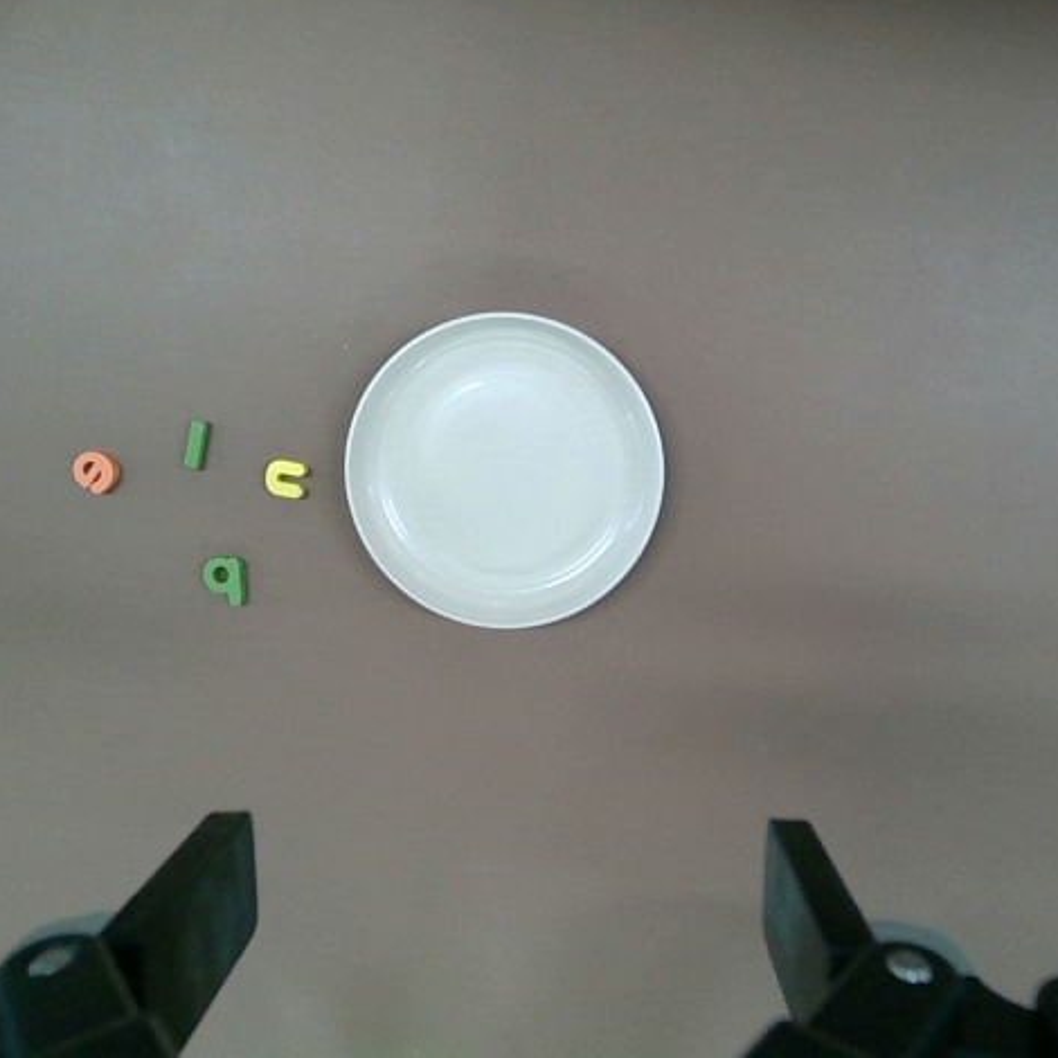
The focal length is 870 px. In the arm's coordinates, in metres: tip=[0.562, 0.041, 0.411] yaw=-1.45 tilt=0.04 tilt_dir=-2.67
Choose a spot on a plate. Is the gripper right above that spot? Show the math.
Plate: at (507, 451)
Going straight down, the gripper lands at: (543, 517)
Offset right in the image ≈ -0.022 m
Offset up in the image ≈ 0.044 m
Image right, in the arm's axes = (cos(yaw), sin(yaw)) = (cos(-1.45), sin(-1.45)) = (0.121, -0.993)
Image up, in the arm's axes = (-sin(yaw), cos(yaw)) = (0.993, 0.121)
Move = offset right × image right + offset up × image up = -0.022 × (0.121, -0.993) + 0.044 × (0.993, 0.121) = (0.041, 0.027) m
Target = tip + move = (0.562, 0.041) + (0.041, 0.027) = (0.603, 0.068) m
Distance to move = √(0.041² + 0.027²) = 0.049 m
Lined up (within 0.02 m)? 0.049 ≥ 0.02, so no
